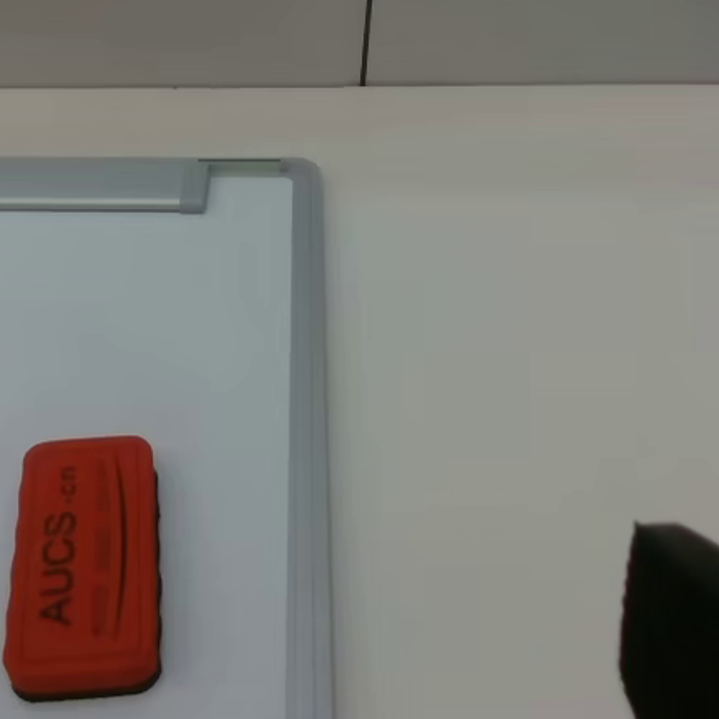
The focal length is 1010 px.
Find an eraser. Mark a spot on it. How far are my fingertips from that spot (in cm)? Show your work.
Where the fingertips would meet: at (235, 578), depth: about 12.0 cm
Eraser: at (88, 567), depth: about 36.9 cm
Forward = object depth - fingertip depth = 36.9 - 12.0 = 24.9 cm
Right of the fingertips: about -4.8 cm
Down from the fingertips: about 5.8 cm
Total distance = sqrt(forward^2 + right^2 + down^2) = sqrt(24.9^2 + (-4.8)^2 + 5.8^2) = 26.0 cm
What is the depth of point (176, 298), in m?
0.500
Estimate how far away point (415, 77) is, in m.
0.642
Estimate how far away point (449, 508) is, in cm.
41.5
